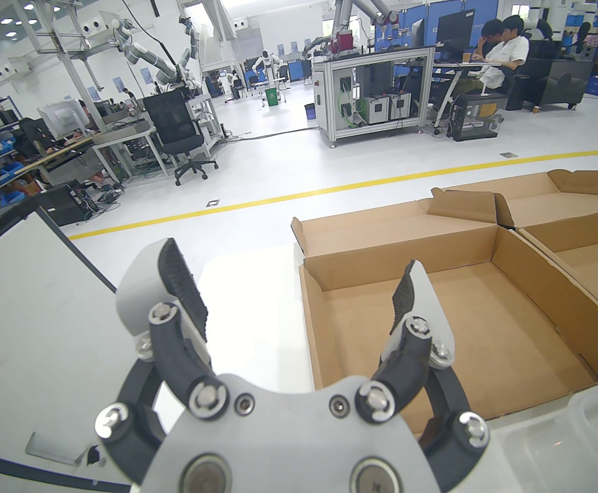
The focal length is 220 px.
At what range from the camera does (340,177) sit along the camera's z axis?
230.7 cm

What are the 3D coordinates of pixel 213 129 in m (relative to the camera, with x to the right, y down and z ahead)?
(-1.374, -2.128, 3.850)

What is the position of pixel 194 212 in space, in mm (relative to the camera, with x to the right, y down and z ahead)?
(-1006, -387, 2289)

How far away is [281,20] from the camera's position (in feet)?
15.424

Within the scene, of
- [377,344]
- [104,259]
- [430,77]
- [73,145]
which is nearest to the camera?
[377,344]

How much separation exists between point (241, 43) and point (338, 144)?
15.517 feet

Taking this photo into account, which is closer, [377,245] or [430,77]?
[377,245]

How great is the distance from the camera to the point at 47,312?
367 millimetres

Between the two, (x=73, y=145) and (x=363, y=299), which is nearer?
(x=363, y=299)

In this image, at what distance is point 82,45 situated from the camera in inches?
124.16

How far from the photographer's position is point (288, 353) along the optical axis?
1.026ft

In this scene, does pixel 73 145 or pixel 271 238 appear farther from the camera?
pixel 73 145

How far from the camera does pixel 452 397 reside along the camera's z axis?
0.225ft

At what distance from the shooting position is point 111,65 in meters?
3.832

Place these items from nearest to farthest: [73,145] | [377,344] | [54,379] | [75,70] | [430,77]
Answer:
[377,344] < [54,379] < [430,77] < [73,145] < [75,70]

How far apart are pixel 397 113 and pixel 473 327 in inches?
130.98

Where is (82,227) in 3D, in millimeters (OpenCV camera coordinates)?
(-2482, -268, 2525)

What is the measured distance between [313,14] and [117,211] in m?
5.575

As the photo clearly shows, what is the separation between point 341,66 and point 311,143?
3.175 feet

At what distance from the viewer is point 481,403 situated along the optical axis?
21.8 centimetres

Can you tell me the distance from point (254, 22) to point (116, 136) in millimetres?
4531

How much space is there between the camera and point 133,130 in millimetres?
2878

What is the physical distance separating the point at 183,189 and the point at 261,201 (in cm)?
125.6
